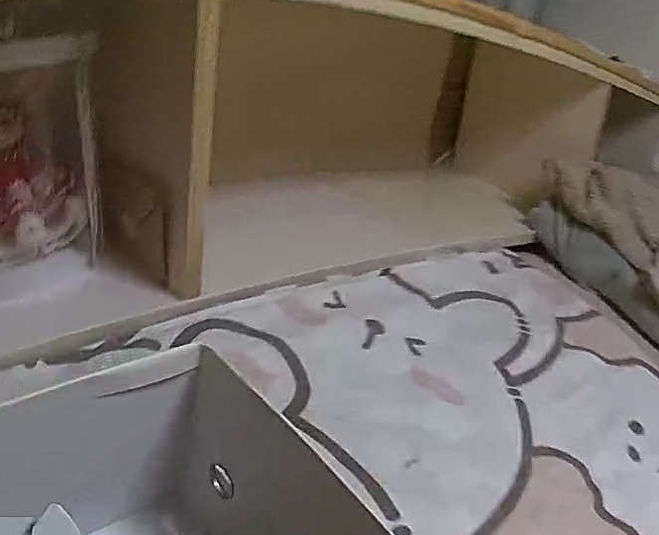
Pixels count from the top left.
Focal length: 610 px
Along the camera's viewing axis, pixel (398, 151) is 39 in out.
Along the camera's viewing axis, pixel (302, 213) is 28 in out.
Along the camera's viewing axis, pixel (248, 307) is 20 in out.
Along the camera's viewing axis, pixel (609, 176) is 33 in out.
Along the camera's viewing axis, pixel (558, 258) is 32 in out.
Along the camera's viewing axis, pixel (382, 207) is 31 in out.
